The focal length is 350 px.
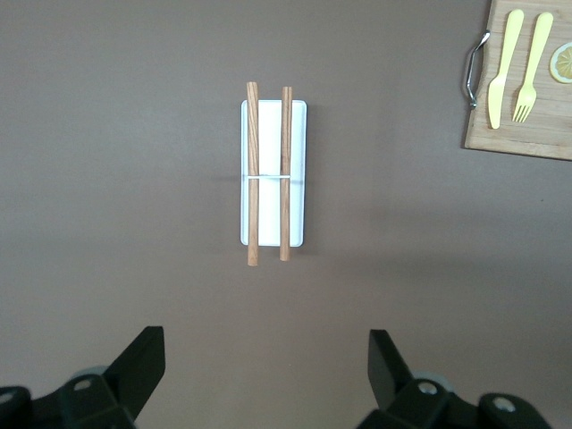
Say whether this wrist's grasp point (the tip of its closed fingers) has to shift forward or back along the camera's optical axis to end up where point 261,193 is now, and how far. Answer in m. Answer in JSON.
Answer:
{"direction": "forward", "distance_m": 0.373}

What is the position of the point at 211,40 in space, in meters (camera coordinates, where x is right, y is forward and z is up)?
(-0.125, 0.557, 0.287)

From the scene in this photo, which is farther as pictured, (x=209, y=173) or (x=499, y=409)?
(x=209, y=173)

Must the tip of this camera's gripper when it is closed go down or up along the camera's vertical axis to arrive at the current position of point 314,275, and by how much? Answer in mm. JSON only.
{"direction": "down", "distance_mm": 38}

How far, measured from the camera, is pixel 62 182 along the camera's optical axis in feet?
1.965

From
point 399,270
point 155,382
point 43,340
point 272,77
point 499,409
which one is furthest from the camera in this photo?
point 43,340

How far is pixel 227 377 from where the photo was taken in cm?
63.8

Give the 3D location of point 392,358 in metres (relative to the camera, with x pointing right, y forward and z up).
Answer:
(0.037, 0.124, -0.051)

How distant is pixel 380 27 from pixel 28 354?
0.853 metres

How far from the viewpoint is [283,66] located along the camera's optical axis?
0.558m

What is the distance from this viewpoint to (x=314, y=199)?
1.924ft

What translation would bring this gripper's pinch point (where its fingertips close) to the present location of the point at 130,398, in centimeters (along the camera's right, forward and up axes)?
(-4.6, -4.2, -0.2)

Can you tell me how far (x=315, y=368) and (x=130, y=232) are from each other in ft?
1.349

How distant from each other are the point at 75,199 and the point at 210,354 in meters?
0.365

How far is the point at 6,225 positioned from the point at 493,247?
85.3cm

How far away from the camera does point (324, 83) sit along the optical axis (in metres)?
0.559

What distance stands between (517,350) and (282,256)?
463 millimetres

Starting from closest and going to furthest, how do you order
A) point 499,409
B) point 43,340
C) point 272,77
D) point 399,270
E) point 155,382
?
1. point 499,409
2. point 155,382
3. point 272,77
4. point 399,270
5. point 43,340

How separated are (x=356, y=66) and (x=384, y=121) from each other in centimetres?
9.8

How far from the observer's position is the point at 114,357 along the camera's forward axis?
0.642 m

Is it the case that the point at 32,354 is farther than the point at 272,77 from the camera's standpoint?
Yes

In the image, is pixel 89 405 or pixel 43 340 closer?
pixel 89 405

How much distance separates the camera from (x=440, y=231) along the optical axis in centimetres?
58.4

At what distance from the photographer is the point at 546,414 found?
24.35 inches

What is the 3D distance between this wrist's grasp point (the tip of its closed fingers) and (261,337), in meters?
0.486

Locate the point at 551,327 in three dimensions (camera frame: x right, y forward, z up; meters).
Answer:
(0.459, 0.599, -0.190)

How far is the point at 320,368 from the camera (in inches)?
24.73
